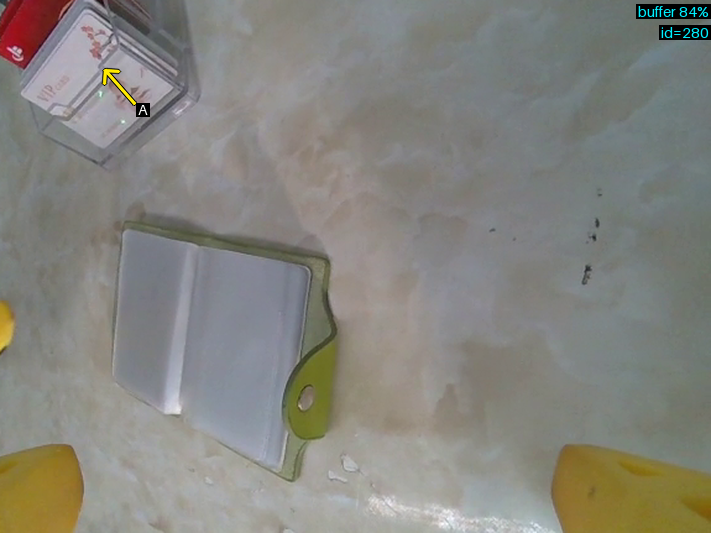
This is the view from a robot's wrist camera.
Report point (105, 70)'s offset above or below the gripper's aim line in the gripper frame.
63 mm up

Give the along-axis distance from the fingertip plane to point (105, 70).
about 223 mm

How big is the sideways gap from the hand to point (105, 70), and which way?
115 mm left

